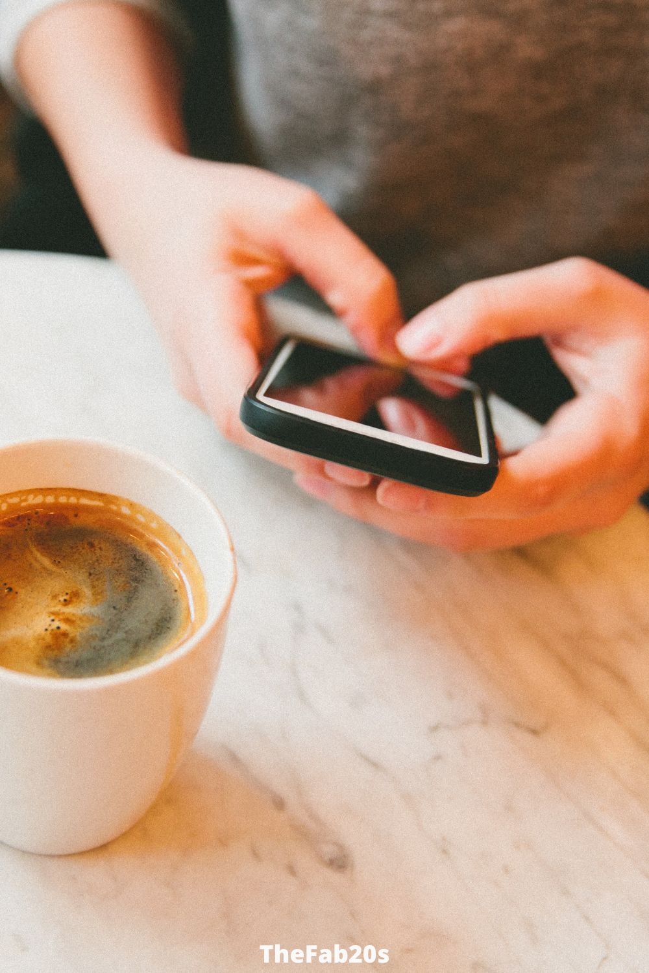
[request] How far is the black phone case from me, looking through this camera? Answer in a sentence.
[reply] It's 0.24 m away.
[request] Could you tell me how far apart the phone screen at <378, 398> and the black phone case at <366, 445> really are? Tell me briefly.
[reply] Close to 0.05 m.
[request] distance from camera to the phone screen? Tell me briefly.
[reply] About 0.29 m from the camera.
